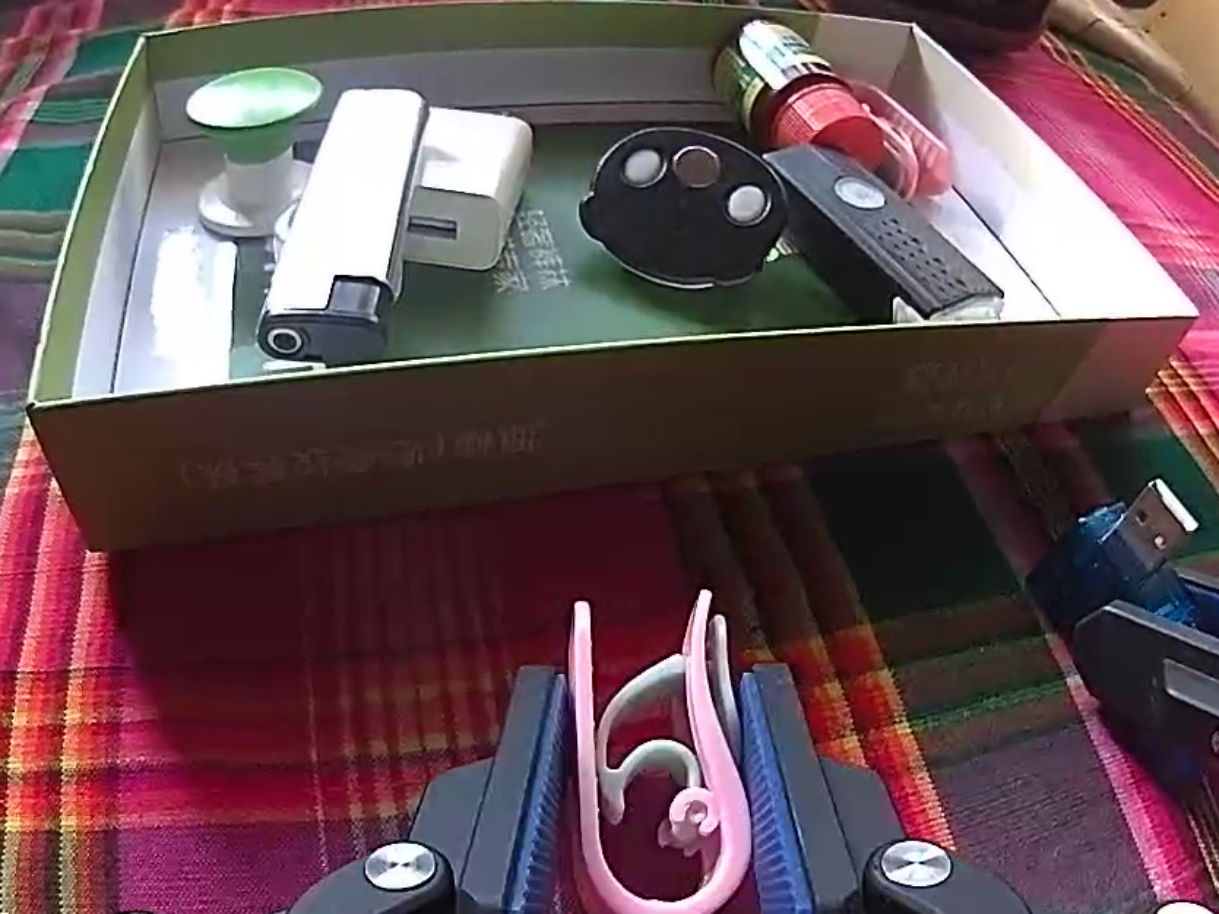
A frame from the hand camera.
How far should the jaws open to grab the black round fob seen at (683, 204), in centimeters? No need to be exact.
4

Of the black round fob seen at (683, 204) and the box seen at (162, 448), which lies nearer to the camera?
box

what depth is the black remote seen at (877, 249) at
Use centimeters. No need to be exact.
20

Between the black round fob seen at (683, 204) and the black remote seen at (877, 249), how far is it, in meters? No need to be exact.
0.05

